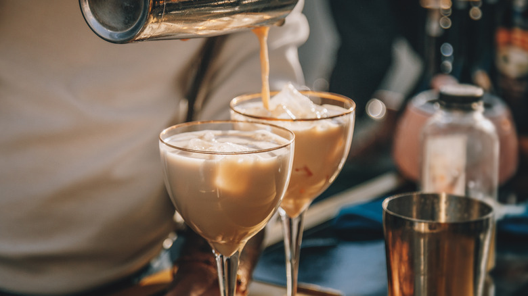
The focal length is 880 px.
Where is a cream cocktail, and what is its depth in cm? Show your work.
Location: (309, 138)
Opposite edges: (286, 86), (325, 188)
Apparent size = √((325 - 286)² + (188 - 86)²) = 109 px
Real size ≈ 8.1 cm
Depth = focal length × real size / apparent size = 880 × 8.1 / 109 = 65.4 cm
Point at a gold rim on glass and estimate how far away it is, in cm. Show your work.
Location: (228, 121)
Opposite edges: (159, 136), (294, 138)
Apparent size = √((294 - 159)² + (138 - 136)²) = 135 px
Real size ≈ 9.1 cm
Depth = focal length × real size / apparent size = 880 × 9.1 / 135 = 59.3 cm
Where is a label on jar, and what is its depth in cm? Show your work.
Location: (445, 164)
Opposite edges: (442, 191), (448, 135)
Apparent size = √((448 - 442)² + (191 - 135)²) = 56 px
Real size ≈ 5.4 cm
Depth = focal length × real size / apparent size = 880 × 5.4 / 56 = 84.9 cm
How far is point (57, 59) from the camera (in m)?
0.733
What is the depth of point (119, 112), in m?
0.769
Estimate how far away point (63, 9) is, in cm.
72.2
